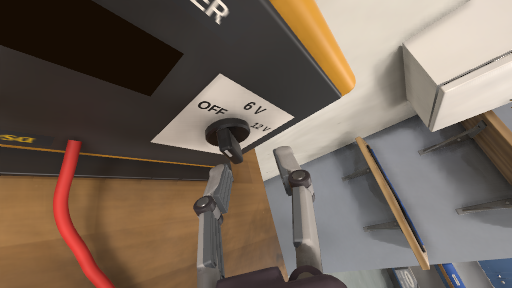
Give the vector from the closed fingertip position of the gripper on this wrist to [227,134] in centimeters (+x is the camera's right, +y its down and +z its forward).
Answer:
(-1.9, -2.9, 1.0)

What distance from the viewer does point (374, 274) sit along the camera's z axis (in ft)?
9.941

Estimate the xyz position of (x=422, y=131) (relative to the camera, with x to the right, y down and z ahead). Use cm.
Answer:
(76.7, -5.8, 86.5)

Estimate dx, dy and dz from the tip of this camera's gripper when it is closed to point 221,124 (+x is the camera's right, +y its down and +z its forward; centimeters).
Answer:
(-2.4, -3.6, 1.3)

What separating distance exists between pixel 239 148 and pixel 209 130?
0.102 feet

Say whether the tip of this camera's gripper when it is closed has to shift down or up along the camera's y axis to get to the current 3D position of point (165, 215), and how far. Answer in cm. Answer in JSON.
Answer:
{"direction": "down", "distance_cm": 5.0}

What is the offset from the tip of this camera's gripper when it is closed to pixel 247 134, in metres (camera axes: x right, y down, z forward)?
(-0.005, -0.030, 0.033)

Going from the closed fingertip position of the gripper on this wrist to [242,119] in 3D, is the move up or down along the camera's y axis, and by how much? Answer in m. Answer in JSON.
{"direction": "up", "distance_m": 0.042}

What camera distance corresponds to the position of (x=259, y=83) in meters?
0.121

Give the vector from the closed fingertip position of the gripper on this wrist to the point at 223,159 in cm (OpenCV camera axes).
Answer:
(-3.6, -0.3, 9.5)

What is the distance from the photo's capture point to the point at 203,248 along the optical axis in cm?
7.8

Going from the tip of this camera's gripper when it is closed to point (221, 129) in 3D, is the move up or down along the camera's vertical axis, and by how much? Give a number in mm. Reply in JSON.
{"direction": "up", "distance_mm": 33}

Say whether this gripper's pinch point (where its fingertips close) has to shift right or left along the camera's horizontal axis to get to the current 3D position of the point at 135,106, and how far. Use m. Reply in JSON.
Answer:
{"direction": "left", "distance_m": 0.070}

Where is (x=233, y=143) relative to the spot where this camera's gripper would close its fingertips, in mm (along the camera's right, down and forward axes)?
(-15, -22, 14)

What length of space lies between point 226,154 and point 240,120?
29mm

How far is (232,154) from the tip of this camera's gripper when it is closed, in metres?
0.026

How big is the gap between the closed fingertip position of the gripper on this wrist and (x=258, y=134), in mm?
65

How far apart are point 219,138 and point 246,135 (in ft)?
0.102

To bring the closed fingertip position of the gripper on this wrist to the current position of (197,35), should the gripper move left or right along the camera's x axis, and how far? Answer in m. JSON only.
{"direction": "left", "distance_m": 0.024}

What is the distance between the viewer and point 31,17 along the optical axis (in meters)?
0.064
